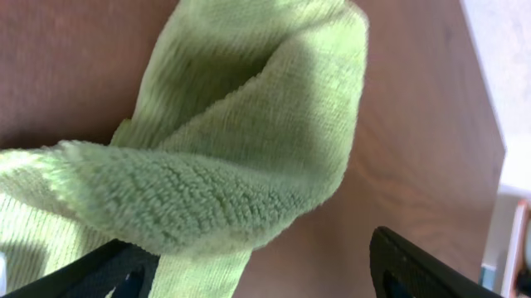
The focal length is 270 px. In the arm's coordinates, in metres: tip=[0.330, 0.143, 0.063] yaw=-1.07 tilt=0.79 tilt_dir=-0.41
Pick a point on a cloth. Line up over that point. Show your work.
Cloth: pixel (158, 185)
Spot straight below the gripper: (179, 209)
Error right in the picture ≈ -0.033 m
Error up in the picture ≈ 0.023 m
Picture right, in the arm's axes = (cos(yaw), sin(yaw)) = (cos(-1.07), sin(-1.07)) = (0.480, -0.877)
Picture up, in the arm's axes = (-sin(yaw), cos(yaw)) = (0.877, 0.480)
Move = error right × picture right + error up × picture up = -0.033 × (0.480, -0.877) + 0.023 × (0.877, 0.480) = (0.004, 0.040) m
New position = tip + move = (0.330, 0.143) + (0.004, 0.040) = (0.334, 0.183) m
Length of the move = √(0.004² + 0.040²) = 0.040 m
Already lined up (within 0.02 m)? 0.040 ≥ 0.02, so no
